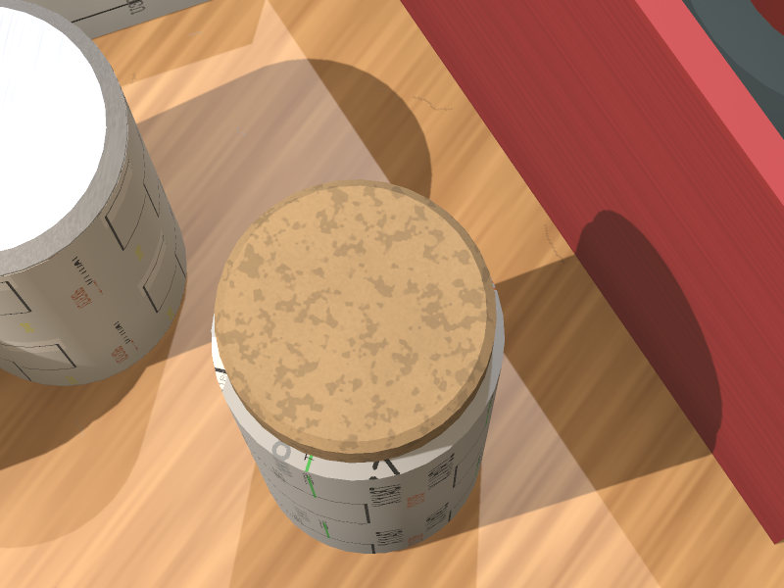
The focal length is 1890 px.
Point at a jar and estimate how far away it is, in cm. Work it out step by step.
Position in the image: (361, 361)
Edge pixels: (236, 422), (499, 304)
Size in pixels = sqrt((499 - 236)**2 + (422 - 304)**2) = 288 px
True size ~ 6.0 cm
Distance = focal length * true size / size in pixels = 1890 * 6.0 / 288 = 39.4 cm
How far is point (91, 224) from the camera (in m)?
0.41
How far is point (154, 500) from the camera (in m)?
0.52
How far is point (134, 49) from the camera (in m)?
0.55
